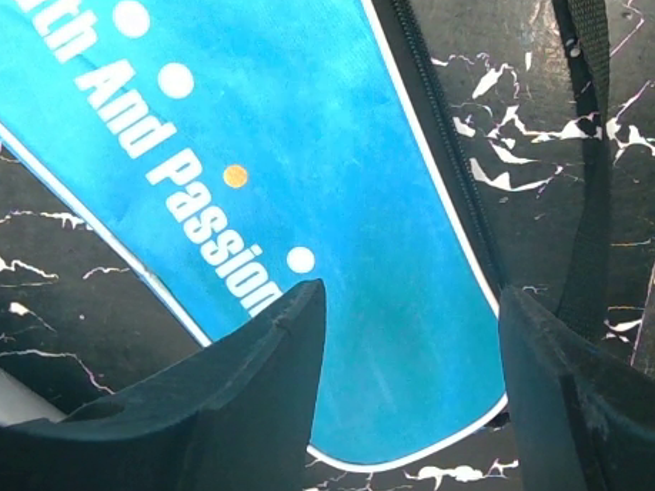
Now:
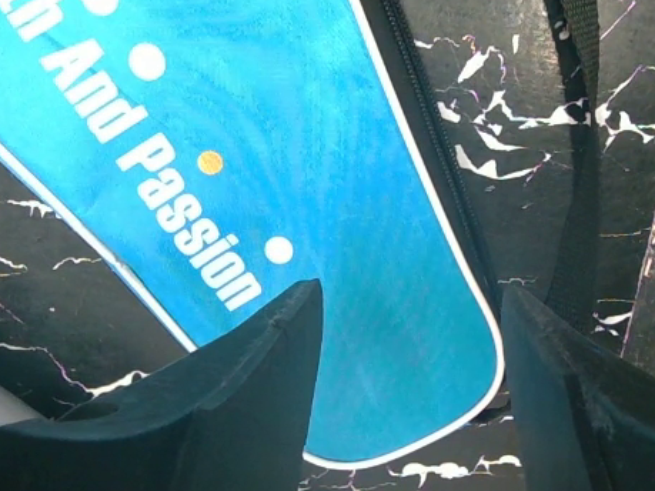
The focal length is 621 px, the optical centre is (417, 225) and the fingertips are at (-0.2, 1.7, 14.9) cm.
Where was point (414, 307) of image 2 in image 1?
[430, 314]
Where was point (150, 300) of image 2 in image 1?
[177, 308]
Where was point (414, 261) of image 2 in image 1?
[430, 270]
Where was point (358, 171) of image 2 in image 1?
[376, 183]
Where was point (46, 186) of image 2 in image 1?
[78, 198]
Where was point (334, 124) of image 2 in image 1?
[353, 138]
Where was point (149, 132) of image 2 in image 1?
[177, 147]
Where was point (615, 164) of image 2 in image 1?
[625, 176]
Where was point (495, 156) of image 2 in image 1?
[509, 168]
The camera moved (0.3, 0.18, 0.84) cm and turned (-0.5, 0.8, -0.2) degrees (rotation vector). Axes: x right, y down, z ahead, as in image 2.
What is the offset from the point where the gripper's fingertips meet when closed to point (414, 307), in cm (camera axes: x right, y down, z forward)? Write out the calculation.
Match in image 1: (430, 314)
Lens distortion: small
Without the rotation = (430, 314) rotated by (0.5, -0.8, 0.2) degrees = (421, 308)
Disparity in x = 421 - 414 = 7 px, too small to triangulate
Depth: about 22.4 cm
Right of the camera = (x - centre x) * depth / focal length = (414 - 417) * 22.4 / 621 = -0.1 cm
Down from the camera = (y - centre y) * depth / focal length = (307 - 225) * 22.4 / 621 = 3.0 cm
From the fingertips = (right, down, depth) - fingertips = (-0.1, 3.0, 22.4) - (-0.2, 1.7, 14.9) = (0.1, 1.3, 7.5) cm
Between the fingers? no
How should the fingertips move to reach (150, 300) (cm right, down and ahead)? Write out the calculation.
Match in image 1: (177, 308)
Lens distortion: small
Without the rotation = (177, 308) rotated by (0.5, -0.8, 0.2) degrees = (167, 302)
Disparity in x = 167 - 150 = 17 px
Pixels from centre = 167 - 417 = -250 px
Depth = (focal length * move right - pixels from centre * move ahead) / disparity = (621 * 0.3 - (-250) * 0.84) / 17 = (186.3 - (-210)) / 17 = 396.3 / 17 = 23.3 cm
Right of the camera = (x - centre x) * depth / focal length = (150 - 417) * 23.3 / 621 = -10.0 cm
Down from the camera = (y - centre y) * depth / focal length = (300 - 225) * 23.3 / 621 = 2.8 cm
From the fingertips = (right, down, depth) - fingertips = (-10.0, 2.8, 23.3) - (-0.2, 1.7, 14.9) = (-9.8, 1.1, 8.4) cm
Between the fingers? no
